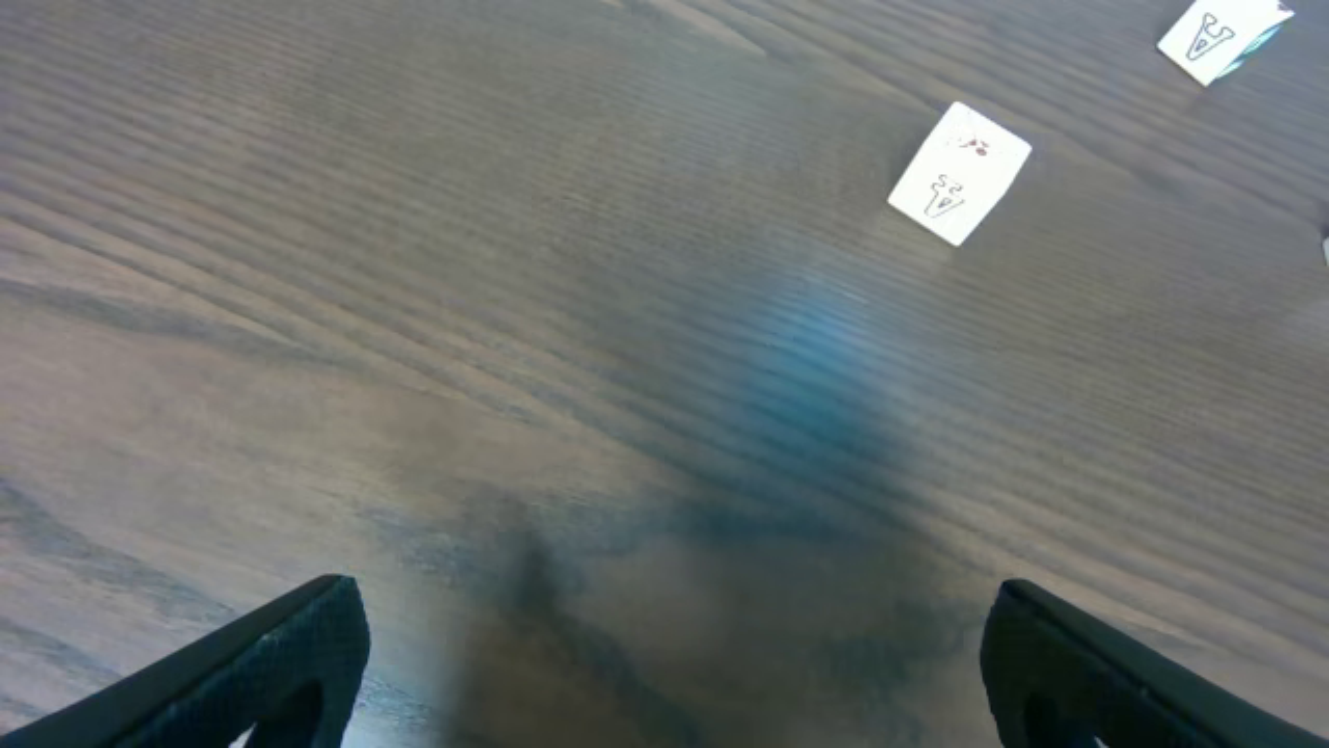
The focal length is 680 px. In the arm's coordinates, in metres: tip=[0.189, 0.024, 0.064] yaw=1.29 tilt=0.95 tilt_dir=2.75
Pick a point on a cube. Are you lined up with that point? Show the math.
Cube: pixel (1226, 30)
Spot straight below the gripper: (614, 660)
Error right in the picture ~ 0.255 m
Error up in the picture ~ 0.261 m
Picture right, in the arm's axes = (cos(yaw), sin(yaw)) = (cos(1.29), sin(1.29)) = (0.277, 0.961)
Picture up, in the arm's axes = (-sin(yaw), cos(yaw)) = (-0.961, 0.277)
Move = error right * picture right + error up * picture up = 0.255 * (0.277, 0.961) + 0.261 * (-0.961, 0.277) = (-0.180, 0.317) m
Target = tip + move = (0.189, 0.024) + (-0.180, 0.317) = (0.009, 0.341) m
Length of the move = sqrt((-0.180)**2 + 0.317**2) = 0.365 m
Lined up (within 0.02 m)? 0.365 >= 0.02, so no
